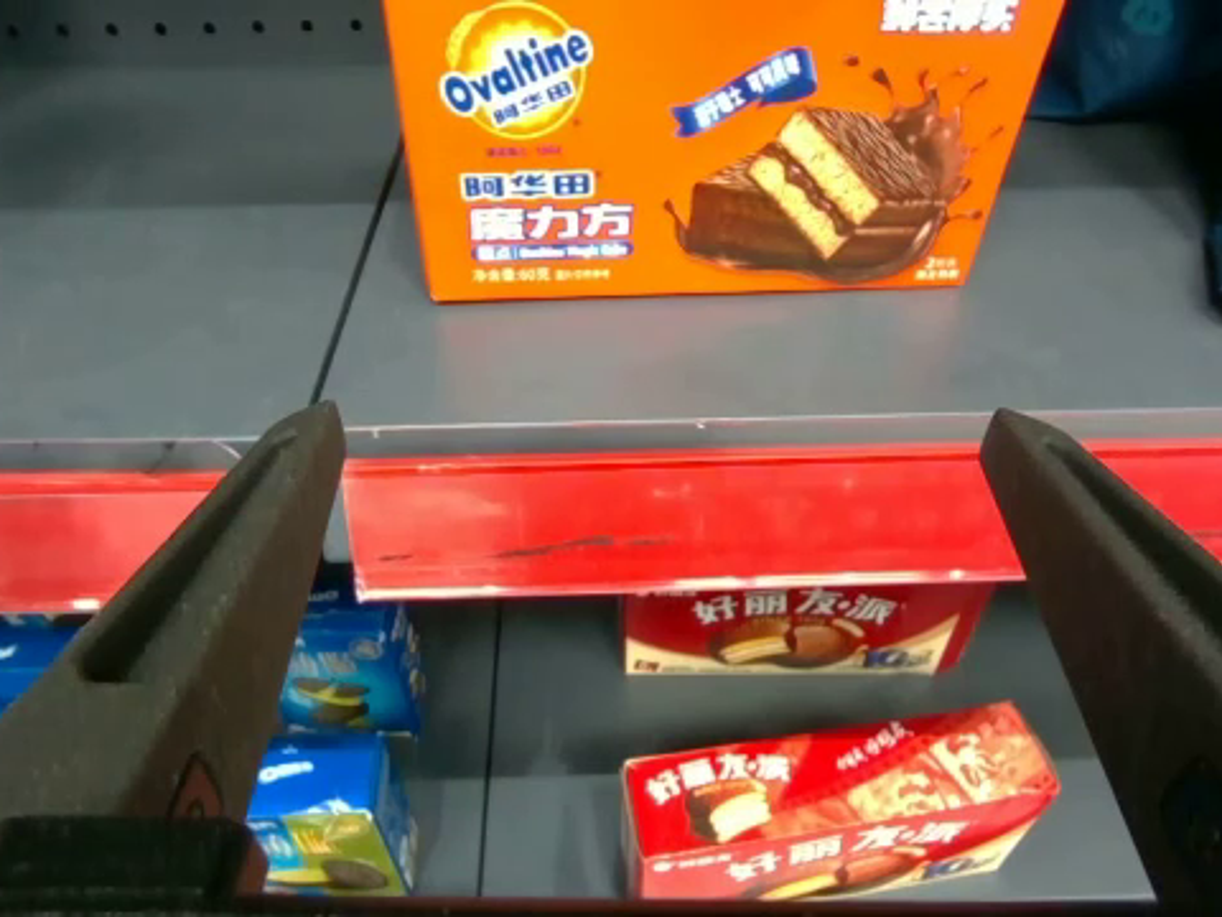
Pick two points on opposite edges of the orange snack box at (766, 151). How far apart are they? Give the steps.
Real span ≈ 18.5 cm
Opposite edges: (406, 151), (1011, 151)
Span in pixels = 1011 - 406 = 605 px
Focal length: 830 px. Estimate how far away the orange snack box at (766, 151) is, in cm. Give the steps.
Depth = focal length × real span / span in pixels = 830 × 18.5 / 605 = 25.4 cm
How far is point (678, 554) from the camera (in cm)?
24.3
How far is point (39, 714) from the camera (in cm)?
6.9
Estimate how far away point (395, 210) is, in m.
0.325
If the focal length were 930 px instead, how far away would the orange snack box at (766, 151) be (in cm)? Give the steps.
Depth = focal length × real span / span in pixels = 930 × 18.5 / 605 = 28.4 cm
